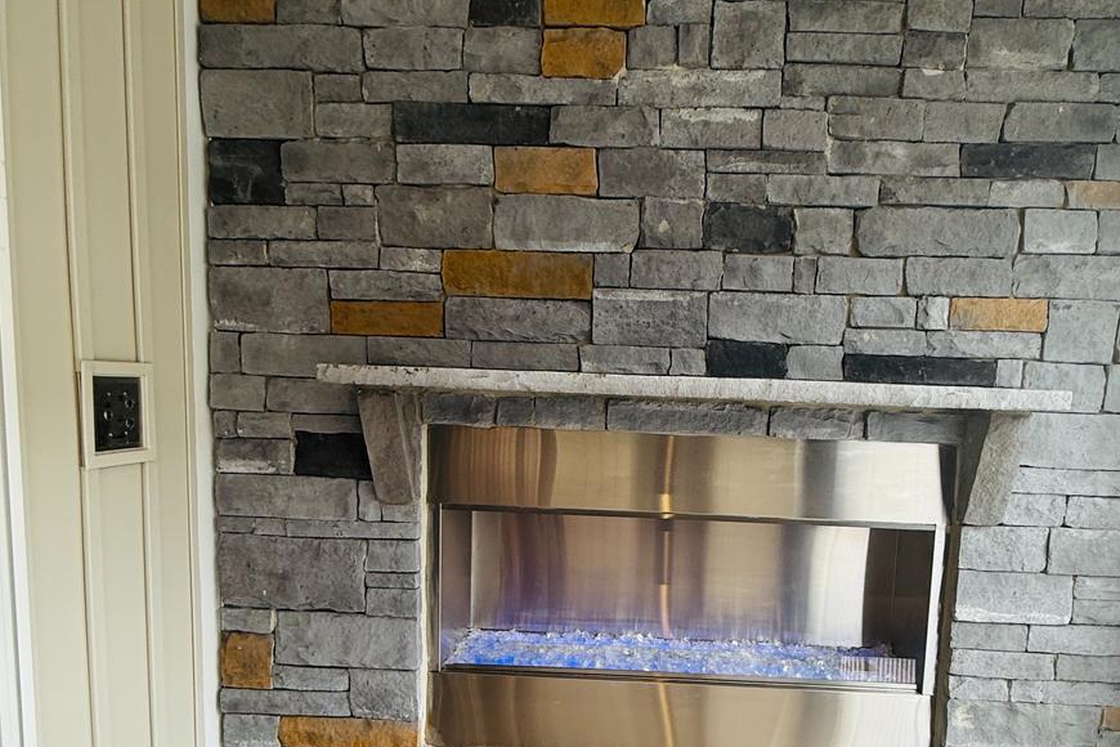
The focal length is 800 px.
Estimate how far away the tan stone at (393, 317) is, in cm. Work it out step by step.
Edge pixels: (330, 319), (443, 319)
True size ~ 26.6 cm
Size in the image = 443 - 330 = 113 px
Depth = focal length * true size / size in the image = 800 * 26.6 / 113 = 188.3 cm
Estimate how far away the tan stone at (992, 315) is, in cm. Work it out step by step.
Edge pixels: (948, 313), (1048, 316)
True size ~ 23.2 cm
Size in the image = sqrt((1048 - 948)**2 + (316 - 313)**2) = 100 px
Depth = focal length * true size / size in the image = 800 * 23.2 / 100 = 185.6 cm
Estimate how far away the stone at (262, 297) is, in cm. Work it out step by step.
Edge pixels: (211, 299), (328, 302)
True size ~ 27.1 cm
Size in the image = sqrt((328 - 211)**2 + (302 - 299)**2) = 117 px
Depth = focal length * true size / size in the image = 800 * 27.1 / 117 = 185.3 cm
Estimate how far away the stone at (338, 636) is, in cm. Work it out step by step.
Edge pixels: (277, 637), (419, 643)
True size ~ 35.0 cm
Size in the image = sqrt((419 - 277)**2 + (643 - 637)**2) = 142 px
Depth = focal length * true size / size in the image = 800 * 35.0 / 142 = 197.2 cm
